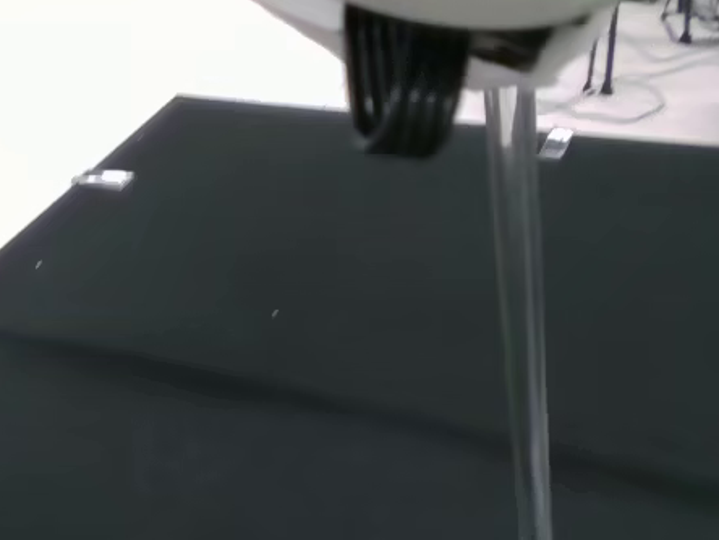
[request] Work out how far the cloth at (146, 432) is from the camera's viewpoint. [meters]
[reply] About 0.542 meters
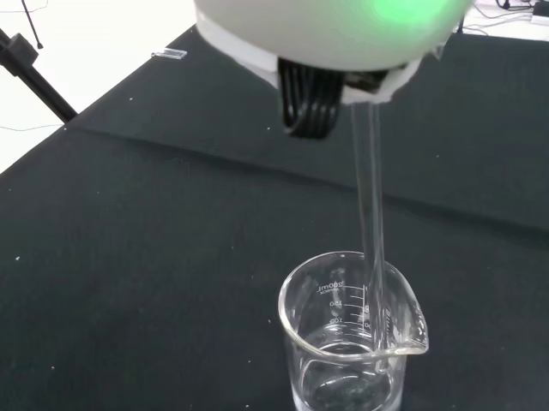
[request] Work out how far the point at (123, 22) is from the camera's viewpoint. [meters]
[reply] About 2.577 meters
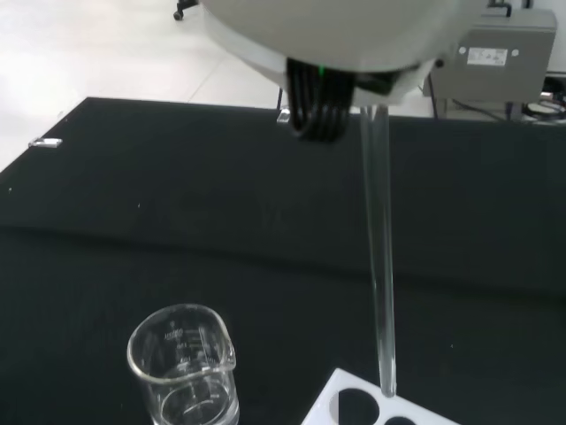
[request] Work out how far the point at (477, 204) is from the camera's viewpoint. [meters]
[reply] About 0.630 meters
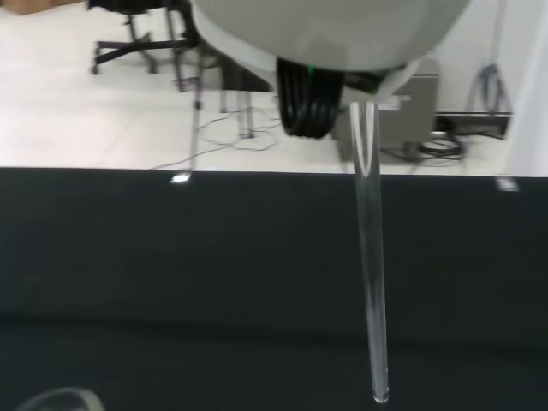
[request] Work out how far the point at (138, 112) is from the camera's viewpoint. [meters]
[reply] About 2.777 meters
